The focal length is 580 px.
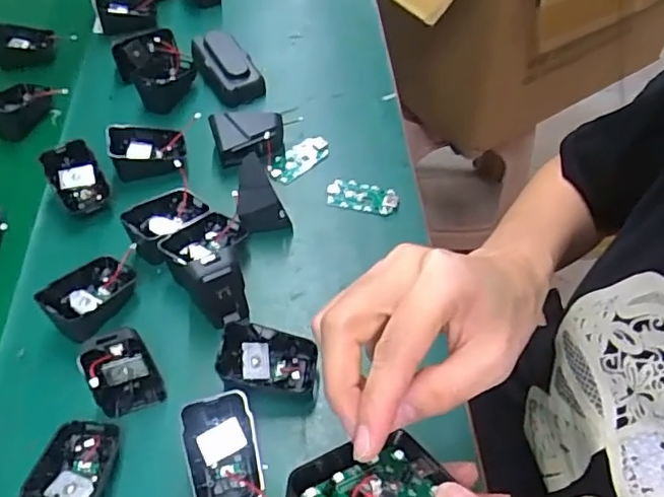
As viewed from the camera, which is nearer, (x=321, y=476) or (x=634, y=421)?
(x=321, y=476)

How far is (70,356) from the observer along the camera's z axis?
434 millimetres

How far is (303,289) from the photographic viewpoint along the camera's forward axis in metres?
0.480

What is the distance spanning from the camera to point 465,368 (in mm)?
239

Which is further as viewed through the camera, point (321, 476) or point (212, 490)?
point (212, 490)

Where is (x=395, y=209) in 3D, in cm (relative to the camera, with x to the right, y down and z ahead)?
(5.7, -3.5, 52.6)

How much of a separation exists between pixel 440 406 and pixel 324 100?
45.0 centimetres

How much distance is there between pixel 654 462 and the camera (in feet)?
0.874

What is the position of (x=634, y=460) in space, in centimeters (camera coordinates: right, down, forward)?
(14.1, 9.9, 27.3)

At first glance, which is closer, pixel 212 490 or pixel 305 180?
pixel 212 490

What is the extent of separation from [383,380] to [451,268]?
0.054 m

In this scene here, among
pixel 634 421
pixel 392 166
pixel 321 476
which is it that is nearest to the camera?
pixel 321 476

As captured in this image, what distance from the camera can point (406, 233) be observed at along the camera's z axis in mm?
516

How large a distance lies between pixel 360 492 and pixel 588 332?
151 millimetres

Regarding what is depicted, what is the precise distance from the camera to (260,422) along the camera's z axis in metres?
0.411

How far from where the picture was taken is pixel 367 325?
0.242 m

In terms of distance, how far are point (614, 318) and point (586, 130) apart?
6.57 inches

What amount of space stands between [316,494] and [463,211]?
1.379 meters

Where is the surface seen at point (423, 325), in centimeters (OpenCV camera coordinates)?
(3.6, 3.0, 23.1)

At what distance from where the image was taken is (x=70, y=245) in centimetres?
48.5

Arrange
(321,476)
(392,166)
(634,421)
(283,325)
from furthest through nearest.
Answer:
1. (392,166)
2. (283,325)
3. (634,421)
4. (321,476)

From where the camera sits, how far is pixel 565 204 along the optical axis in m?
0.381

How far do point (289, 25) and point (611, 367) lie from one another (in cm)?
57.2
